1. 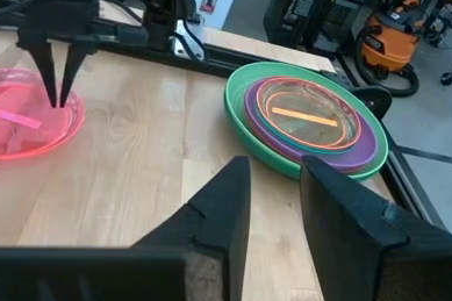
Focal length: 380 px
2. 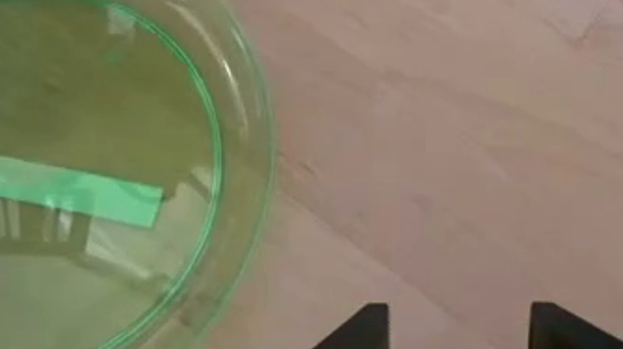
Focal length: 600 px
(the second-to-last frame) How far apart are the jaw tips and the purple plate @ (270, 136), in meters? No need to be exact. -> 0.36
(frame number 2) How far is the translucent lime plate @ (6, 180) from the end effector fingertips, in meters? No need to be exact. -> 0.15
